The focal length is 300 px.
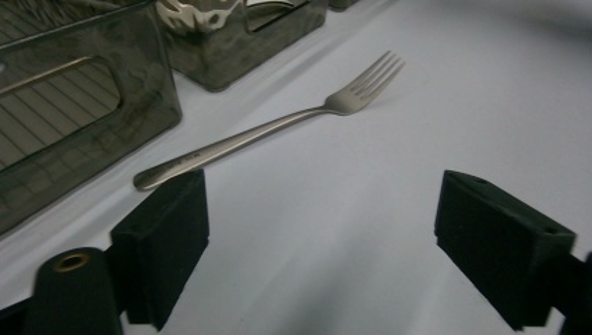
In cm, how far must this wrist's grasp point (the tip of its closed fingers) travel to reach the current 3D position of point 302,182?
6.1

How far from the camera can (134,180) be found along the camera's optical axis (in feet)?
0.54

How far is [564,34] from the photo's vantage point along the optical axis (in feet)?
1.03

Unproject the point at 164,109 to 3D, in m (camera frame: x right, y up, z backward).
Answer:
(-0.078, 0.034, -0.180)

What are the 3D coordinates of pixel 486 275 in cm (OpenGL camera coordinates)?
(4.8, -2.7, -7.4)

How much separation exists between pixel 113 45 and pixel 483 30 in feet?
1.10

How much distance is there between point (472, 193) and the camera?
7.8 centimetres

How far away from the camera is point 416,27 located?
0.30 meters

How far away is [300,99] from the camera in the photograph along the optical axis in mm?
219

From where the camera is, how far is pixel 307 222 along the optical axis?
15.7cm

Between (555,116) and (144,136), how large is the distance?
0.956 ft

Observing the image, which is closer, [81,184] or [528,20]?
[81,184]

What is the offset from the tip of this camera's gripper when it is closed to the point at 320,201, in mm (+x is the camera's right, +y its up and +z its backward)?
(3, -13, -54)

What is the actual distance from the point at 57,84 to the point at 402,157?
0.24 meters

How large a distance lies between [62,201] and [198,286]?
0.09m

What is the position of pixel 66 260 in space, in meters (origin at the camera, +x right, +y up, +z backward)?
(-0.048, -0.020, -0.063)

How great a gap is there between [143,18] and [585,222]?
0.26 metres

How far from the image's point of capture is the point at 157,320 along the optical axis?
0.227ft

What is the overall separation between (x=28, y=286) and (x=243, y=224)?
0.09 m

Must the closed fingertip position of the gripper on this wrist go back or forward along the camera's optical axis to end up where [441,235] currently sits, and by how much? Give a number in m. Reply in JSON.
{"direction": "back", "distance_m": 0.021}

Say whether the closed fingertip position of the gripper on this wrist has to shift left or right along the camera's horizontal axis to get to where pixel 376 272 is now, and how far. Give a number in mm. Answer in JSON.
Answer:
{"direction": "right", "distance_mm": 28}

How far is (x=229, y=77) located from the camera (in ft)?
0.71

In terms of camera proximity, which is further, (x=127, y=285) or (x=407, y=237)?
(x=407, y=237)

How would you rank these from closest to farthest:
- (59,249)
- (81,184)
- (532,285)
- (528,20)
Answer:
(532,285)
(59,249)
(81,184)
(528,20)

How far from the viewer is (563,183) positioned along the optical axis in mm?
187

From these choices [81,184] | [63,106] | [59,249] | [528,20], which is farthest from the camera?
[528,20]

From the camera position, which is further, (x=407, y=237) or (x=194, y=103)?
(x=194, y=103)
